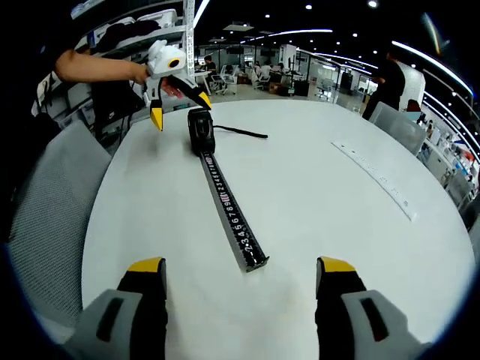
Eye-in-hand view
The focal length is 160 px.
Input: What's the as-the-crow-flies distance from the spot at column 165, row 183 to the spot at column 278, row 103? Use inches. Return JSON.
Output: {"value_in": 23.8}
Input: Of the spot at column 185, row 212 and the spot at column 302, row 64, which sits deeper in the scene? Return JSON.
Output: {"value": "spot at column 302, row 64"}
Input: From this vantage point, how far off is the spot at column 302, row 163? Use inches. Return JSON.
Output: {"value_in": 11.9}
Input: Hey, which is nearer the camera, the spot at column 165, row 183 or the spot at column 139, row 109? Return JSON.
Output: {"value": "spot at column 165, row 183"}
Input: Which sits further from the lens, the spot at column 273, row 229 or the spot at column 278, row 103? Return JSON.
Output: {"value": "spot at column 278, row 103"}
